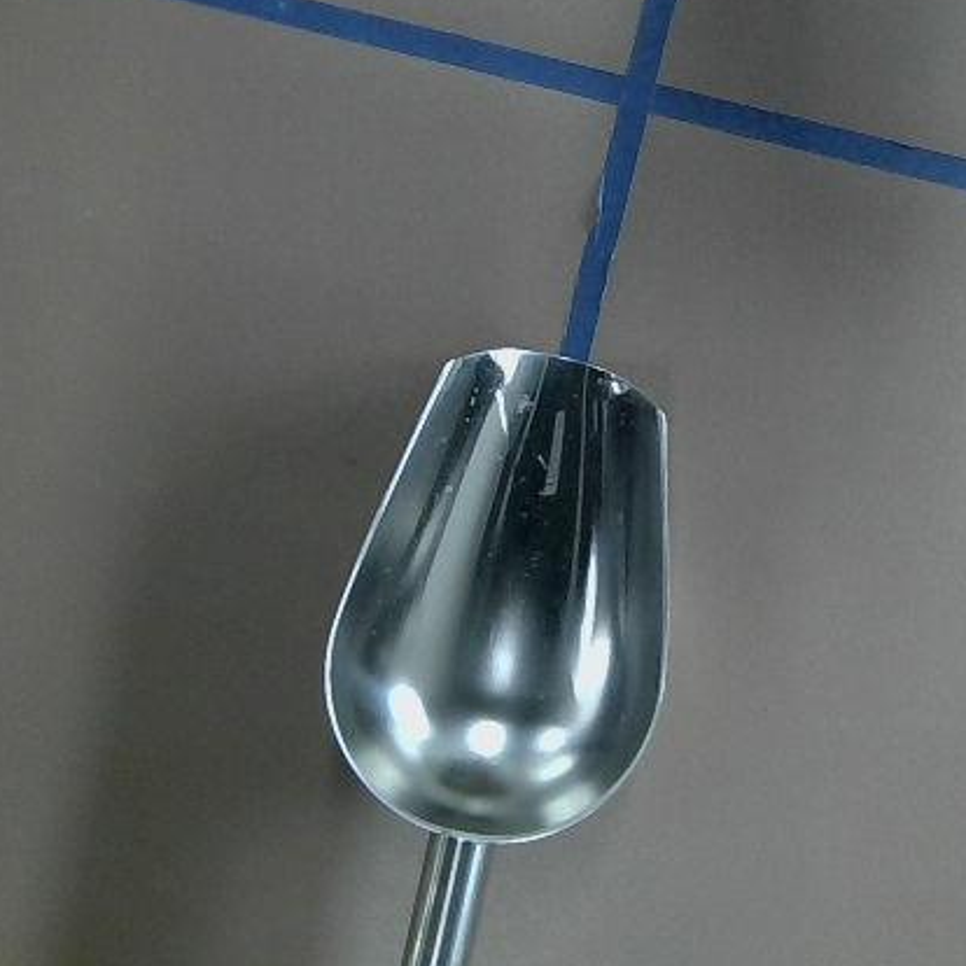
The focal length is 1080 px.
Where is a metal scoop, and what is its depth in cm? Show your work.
Location: (495, 652)
Edges: (327, 698), (659, 698)
Span in the image = 659 - 327 = 332 px
Physical span ~ 9.7 cm
Distance from the camera = focal length * physical span / span in the image = 1080 * 9.7 / 332 = 31.6 cm
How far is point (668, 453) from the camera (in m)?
0.352
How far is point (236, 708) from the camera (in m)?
0.348
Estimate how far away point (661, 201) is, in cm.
35.2
